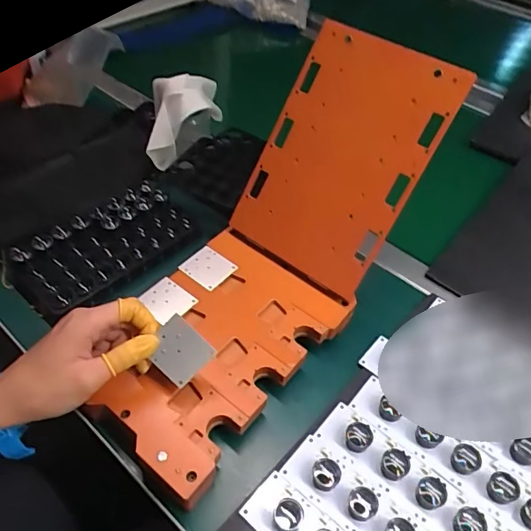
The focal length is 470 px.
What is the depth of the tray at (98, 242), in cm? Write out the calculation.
Edge pixels: (17, 291), (177, 205)
True size: about 20.3 cm
Apparent size = sqrt((177 - 17)^2 + (291 - 205)^2) = 182 px
Depth = focal length * true size / apparent size = 470 * 20.3 / 182 = 52.4 cm
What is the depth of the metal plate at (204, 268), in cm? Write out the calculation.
Edge pixels: (178, 268), (237, 267)
True size: about 6.3 cm
Apparent size = sqrt((237 - 178)^2 + (268 - 267)^2) = 59 px
Depth = focal length * true size / apparent size = 470 * 6.3 / 59 = 50.2 cm
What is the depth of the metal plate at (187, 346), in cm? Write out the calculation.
Edge pixels: (160, 328), (201, 369)
True size: about 4.9 cm
Apparent size = sqrt((201 - 160)^2 + (369 - 328)^2) = 58 px
Depth = focal length * true size / apparent size = 470 * 4.9 / 58 = 39.7 cm
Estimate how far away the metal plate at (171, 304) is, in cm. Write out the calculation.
Edge pixels: (156, 320), (188, 292)
True size: about 4.3 cm
Apparent size = sqrt((188 - 156)^2 + (320 - 292)^2) = 43 px
Depth = focal length * true size / apparent size = 470 * 4.3 / 43 = 47.0 cm
